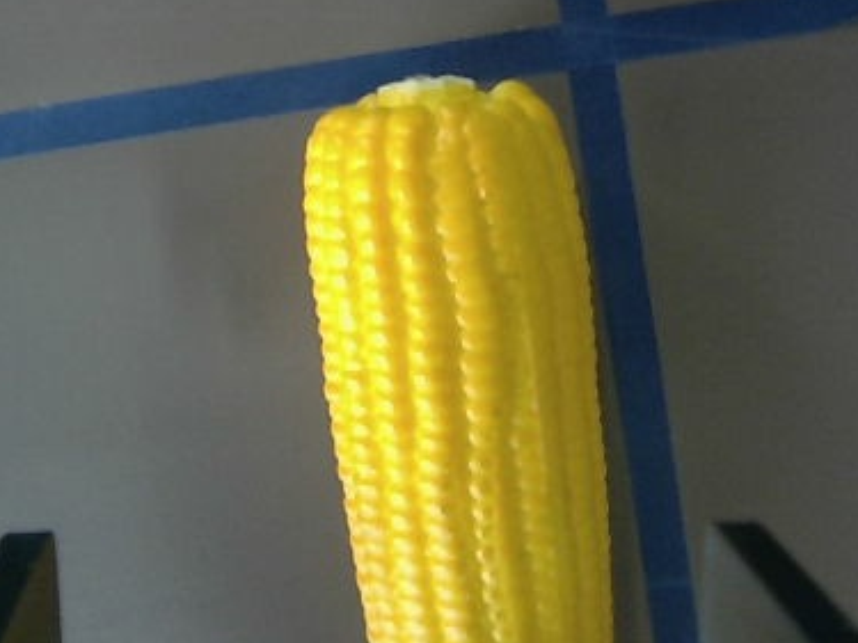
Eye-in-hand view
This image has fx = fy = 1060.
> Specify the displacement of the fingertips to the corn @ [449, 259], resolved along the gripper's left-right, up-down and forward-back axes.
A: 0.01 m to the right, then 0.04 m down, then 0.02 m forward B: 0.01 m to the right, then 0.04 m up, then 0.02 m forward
B: 0.01 m to the right, then 0.04 m up, then 0.02 m forward
